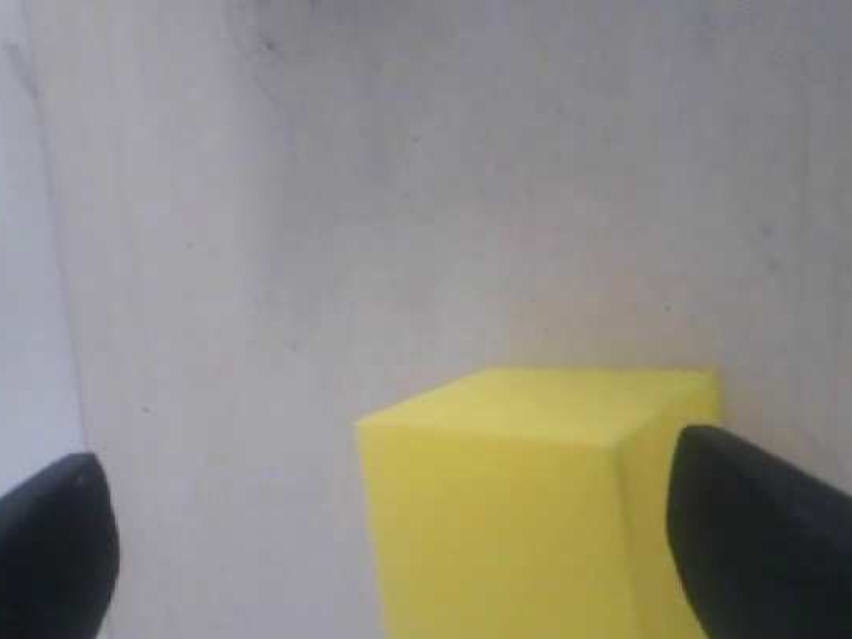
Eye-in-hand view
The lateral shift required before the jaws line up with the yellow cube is 1.2 inches to the right.
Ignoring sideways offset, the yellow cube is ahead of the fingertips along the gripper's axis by 0.6 inches.
